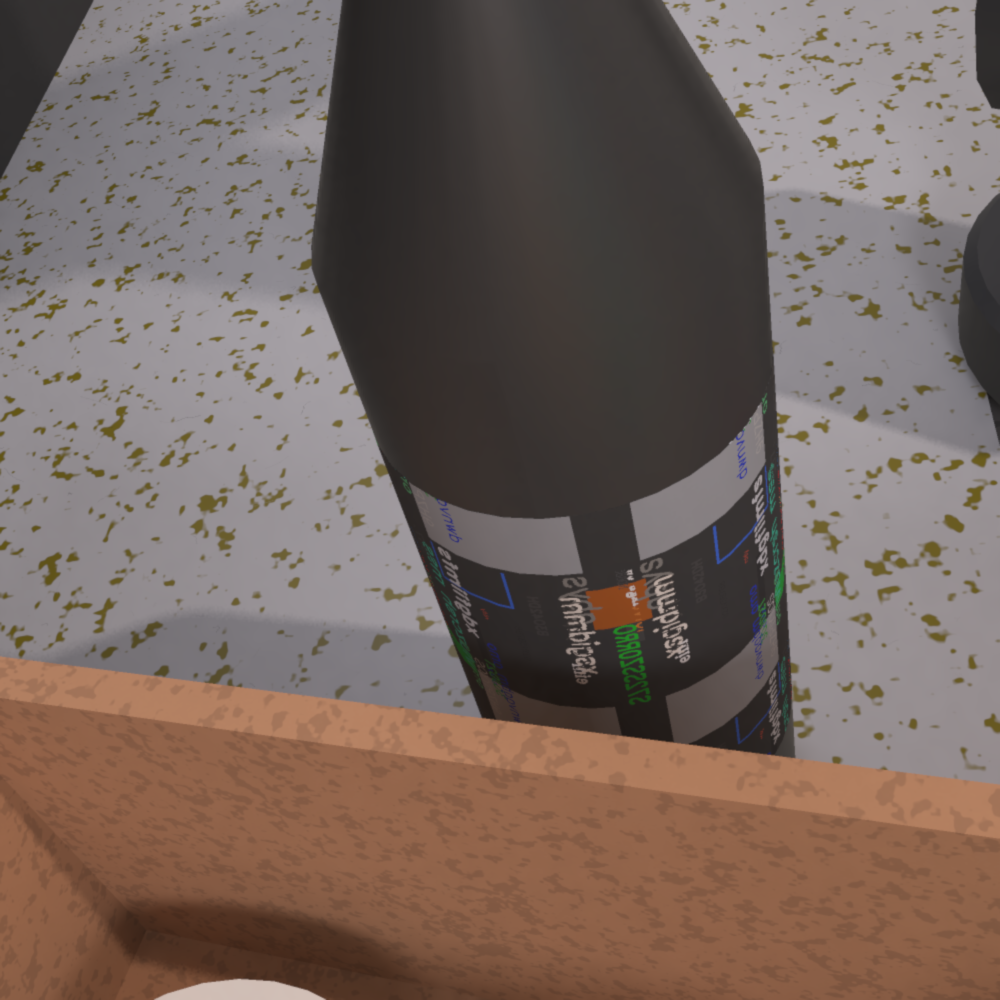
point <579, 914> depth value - 255mm
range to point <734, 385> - 208mm
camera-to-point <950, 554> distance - 374mm
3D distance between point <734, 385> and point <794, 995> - 131mm
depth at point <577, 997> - 292mm
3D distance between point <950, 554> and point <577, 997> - 172mm
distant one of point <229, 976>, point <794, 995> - Point <229, 976>
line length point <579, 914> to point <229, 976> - 118mm
